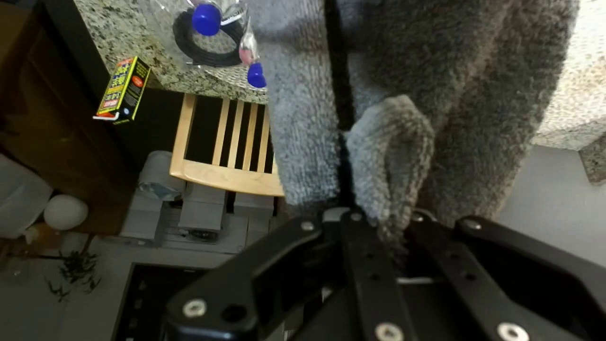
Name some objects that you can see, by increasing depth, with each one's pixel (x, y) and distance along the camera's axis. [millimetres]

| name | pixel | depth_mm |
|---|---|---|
| clear plastic bottle | [249, 55] | 465 |
| black coiled cable | [183, 31] | 601 |
| yellow black box | [120, 102] | 637 |
| wooden chair | [240, 159] | 1023 |
| brown wooden cabinet | [47, 125] | 1925 |
| white plastic bag | [24, 195] | 2512 |
| white round object | [63, 212] | 2765 |
| green plant | [77, 269] | 3053 |

